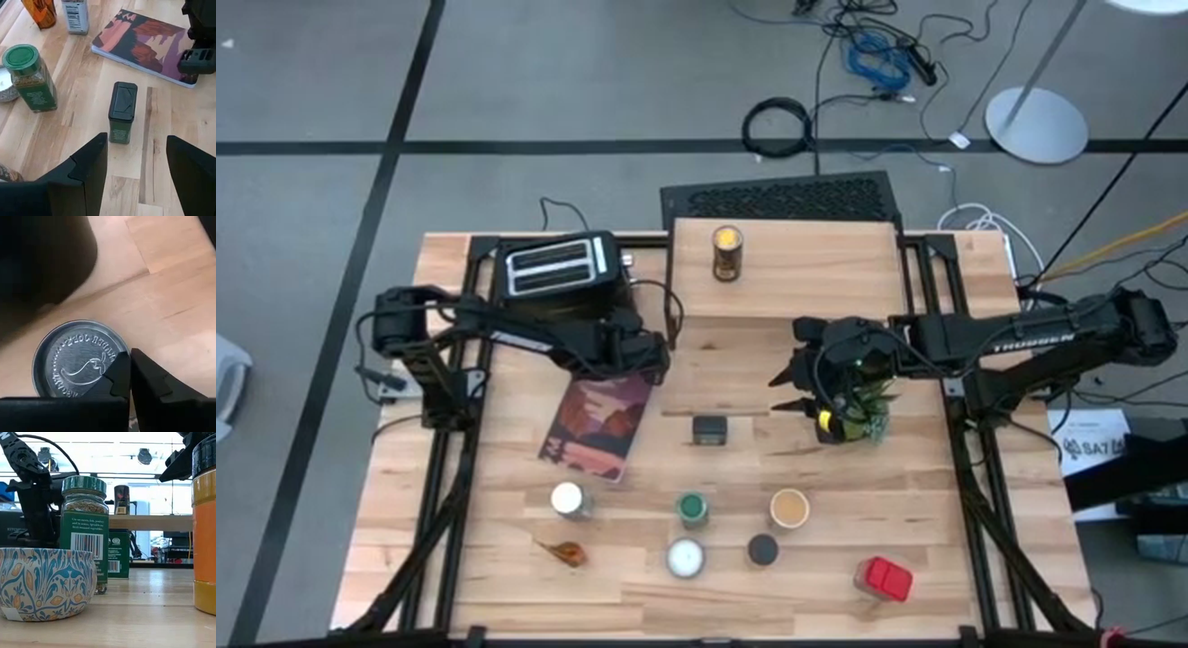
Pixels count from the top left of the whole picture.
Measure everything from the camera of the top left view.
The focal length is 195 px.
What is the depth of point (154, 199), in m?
0.26
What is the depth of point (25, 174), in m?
0.28
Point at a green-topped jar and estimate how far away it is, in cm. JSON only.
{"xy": [30, 78], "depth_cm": 25.3}
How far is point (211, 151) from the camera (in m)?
0.30
